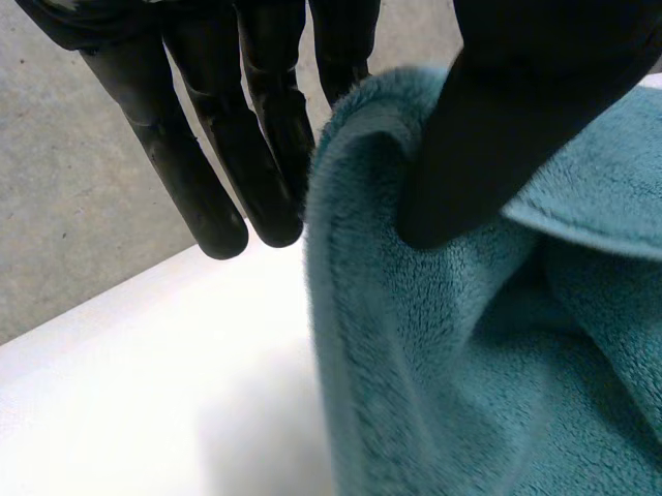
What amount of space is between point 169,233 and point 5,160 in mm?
225

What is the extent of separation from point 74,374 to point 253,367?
0.695 feet

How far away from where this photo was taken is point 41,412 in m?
0.384

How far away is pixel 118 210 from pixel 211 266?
17.4 cm

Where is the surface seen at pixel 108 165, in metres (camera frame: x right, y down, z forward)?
(-0.326, -0.125, 0.587)

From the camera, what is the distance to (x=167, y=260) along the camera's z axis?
648 mm

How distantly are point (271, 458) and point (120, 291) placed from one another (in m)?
0.418

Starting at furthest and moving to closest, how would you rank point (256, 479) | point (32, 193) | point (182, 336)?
point (32, 193), point (182, 336), point (256, 479)

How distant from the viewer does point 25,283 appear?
56.4 centimetres

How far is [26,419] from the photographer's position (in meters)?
0.382

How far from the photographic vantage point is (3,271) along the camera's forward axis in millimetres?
549

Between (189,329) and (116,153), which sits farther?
(116,153)

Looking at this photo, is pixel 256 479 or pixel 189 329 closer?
pixel 256 479

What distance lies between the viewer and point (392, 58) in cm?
79.6

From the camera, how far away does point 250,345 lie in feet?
1.298

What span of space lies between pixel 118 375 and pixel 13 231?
0.980ft

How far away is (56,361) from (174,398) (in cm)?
21.1

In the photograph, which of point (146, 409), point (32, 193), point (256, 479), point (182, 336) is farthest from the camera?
point (32, 193)

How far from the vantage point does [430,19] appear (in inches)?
32.42

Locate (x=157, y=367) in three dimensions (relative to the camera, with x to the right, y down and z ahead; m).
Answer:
(-0.173, 0.116, 0.402)

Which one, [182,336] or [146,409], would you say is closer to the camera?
[146,409]

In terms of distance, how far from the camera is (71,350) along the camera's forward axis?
0.477 metres

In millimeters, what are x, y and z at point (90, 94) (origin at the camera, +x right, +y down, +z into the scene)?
(-336, -219, 560)
